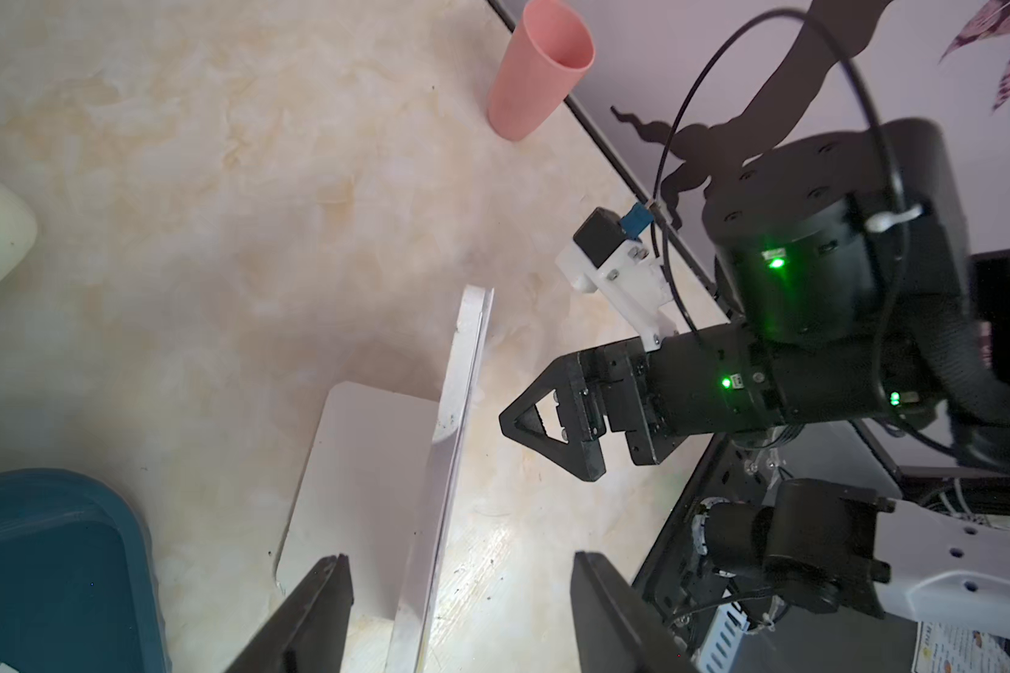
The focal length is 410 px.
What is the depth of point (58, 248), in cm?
28.4
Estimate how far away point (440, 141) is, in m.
0.429
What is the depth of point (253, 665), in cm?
6.2
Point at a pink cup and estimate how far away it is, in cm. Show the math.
Pixel: (520, 89)
Endpoints: (504, 56), (573, 88)
Span in pixels = sqrt((573 - 504)**2 + (88 - 56)**2) = 76 px
True span ~ 7.4 cm
Depth = focal length * true span / span in pixels = 410 * 7.4 / 76 = 39.9 cm
